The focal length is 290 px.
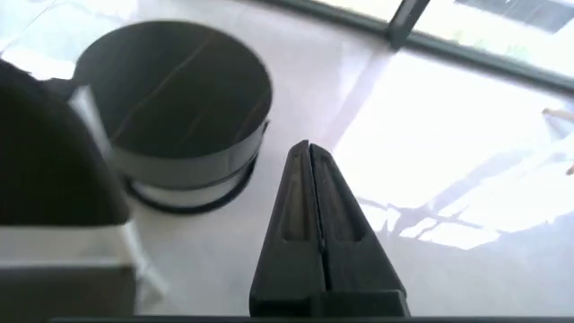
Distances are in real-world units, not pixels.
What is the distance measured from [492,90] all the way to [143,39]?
1.589 m

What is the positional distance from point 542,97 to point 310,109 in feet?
4.167

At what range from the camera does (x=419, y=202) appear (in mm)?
1080

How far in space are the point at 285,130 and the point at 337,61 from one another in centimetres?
48.8

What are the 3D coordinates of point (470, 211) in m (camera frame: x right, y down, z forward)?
(0.714, 0.189, 1.095)

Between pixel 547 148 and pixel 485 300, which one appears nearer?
pixel 485 300

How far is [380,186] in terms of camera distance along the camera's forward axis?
1.088 metres

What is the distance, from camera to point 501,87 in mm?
1480

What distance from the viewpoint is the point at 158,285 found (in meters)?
0.838

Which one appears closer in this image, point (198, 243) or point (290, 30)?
point (198, 243)

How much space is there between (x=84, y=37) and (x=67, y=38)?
0.061 m

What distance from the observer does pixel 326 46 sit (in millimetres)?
1409

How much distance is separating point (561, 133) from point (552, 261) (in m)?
0.702

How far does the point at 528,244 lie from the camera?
1066 mm

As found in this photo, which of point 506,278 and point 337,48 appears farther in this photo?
point 337,48

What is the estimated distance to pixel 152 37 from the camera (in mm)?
758

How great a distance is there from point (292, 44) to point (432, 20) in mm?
749

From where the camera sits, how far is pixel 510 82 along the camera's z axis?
1.512m

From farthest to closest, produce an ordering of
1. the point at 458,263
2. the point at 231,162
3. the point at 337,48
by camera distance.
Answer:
the point at 337,48, the point at 458,263, the point at 231,162

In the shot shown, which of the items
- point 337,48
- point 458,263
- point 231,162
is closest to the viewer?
point 231,162

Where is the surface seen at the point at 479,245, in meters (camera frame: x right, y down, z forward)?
(0.709, 0.302, 1.036)

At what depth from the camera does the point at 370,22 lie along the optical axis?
1.485 m

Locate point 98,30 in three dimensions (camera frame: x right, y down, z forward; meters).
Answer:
(-0.770, -0.550, 1.212)
